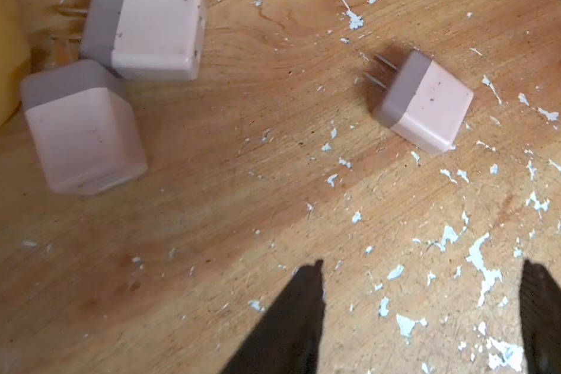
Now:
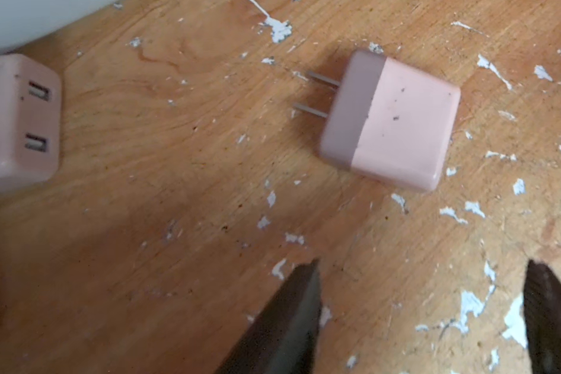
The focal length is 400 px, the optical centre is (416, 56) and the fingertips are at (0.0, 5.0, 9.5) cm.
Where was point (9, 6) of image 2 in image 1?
out of view
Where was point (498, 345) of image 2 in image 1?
[462, 264]
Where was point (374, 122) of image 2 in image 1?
[418, 99]
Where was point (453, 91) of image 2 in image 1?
[469, 93]
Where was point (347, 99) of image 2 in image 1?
[403, 79]
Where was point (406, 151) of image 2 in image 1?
[435, 123]
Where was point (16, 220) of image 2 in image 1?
[165, 101]
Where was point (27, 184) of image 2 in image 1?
[181, 79]
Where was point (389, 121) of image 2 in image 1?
[428, 100]
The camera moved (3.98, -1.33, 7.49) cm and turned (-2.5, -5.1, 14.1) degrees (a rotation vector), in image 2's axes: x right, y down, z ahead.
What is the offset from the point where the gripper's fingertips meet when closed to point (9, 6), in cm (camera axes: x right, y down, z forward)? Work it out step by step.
In image 1: out of view, so can't triangulate
Depth by eye ~ 13.3 cm
Right of the camera ~ -13.6 cm
Down from the camera ~ -1.5 cm
From the fingertips = (right, down, depth) - fingertips = (-13.6, -1.5, 13.3) - (0.0, 5.0, 9.5) = (-13.6, -6.5, 3.8) cm
If I closed now, would that point be between the fingertips? no
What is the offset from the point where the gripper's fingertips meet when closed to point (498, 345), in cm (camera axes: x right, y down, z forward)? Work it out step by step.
In image 1: (462, 264)
Lens distortion: small
Corrected for the turn = (462, 264) rotated by (2.5, 5.1, -14.1) degrees = (544, 225)
Parallax in y = 225 - 345 = -120 px
Pixels from centre = 225 - 56 = 169 px
Depth = (focal length * move down - pixels from centre * move ahead) / parallax = (400 * (-1.33) - 169 * 7.49) / (-120) = (-532 - 1265.81) / (-120) = -1797.81 / (-120) = 15.0 cm
Right of the camera ~ 3.1 cm
Down from the camera ~ 10.2 cm
From the fingertips = (right, down, depth) - fingertips = (3.1, 10.2, 15.0) - (0.0, 5.0, 9.5) = (3.1, 5.2, 5.5) cm
If I closed now, would that point be between the fingertips? no
